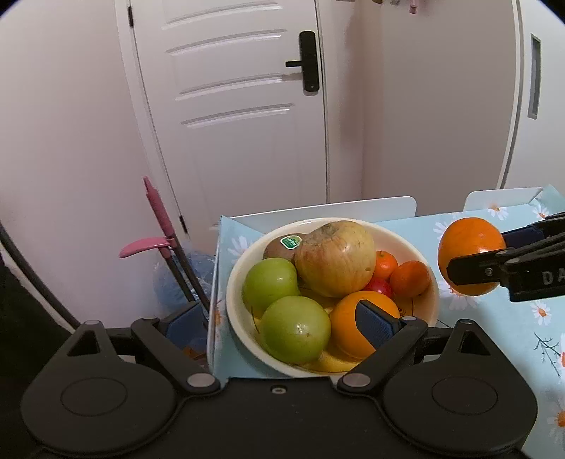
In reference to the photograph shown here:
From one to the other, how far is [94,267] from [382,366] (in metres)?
0.805

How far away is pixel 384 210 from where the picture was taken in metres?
0.340

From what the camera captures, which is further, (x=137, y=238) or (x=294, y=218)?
(x=137, y=238)

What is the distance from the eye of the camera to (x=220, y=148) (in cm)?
110.8

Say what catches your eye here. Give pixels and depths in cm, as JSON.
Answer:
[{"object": "cream bowl", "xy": [431, 303], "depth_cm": 20.2}, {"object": "white door", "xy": [240, 106], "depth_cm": 100.3}, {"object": "large yellowish apple", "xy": [335, 260], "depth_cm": 20.5}]

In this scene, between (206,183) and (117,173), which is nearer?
(117,173)

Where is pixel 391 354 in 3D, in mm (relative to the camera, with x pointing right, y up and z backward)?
(34, -34, -71)

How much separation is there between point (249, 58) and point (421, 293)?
1.065m

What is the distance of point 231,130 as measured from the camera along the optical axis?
1.064 m

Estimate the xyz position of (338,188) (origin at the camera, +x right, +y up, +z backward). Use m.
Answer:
(0.300, 0.283, -1.307)

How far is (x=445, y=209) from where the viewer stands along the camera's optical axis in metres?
0.645

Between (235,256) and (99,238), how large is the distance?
0.644 meters

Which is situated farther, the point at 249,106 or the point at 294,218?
the point at 249,106

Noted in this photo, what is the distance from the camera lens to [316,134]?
1.112m

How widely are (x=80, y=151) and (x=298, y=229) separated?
28.17 inches

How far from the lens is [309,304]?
19.4 cm

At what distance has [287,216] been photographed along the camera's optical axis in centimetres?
33.0

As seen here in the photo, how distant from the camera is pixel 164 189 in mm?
1185
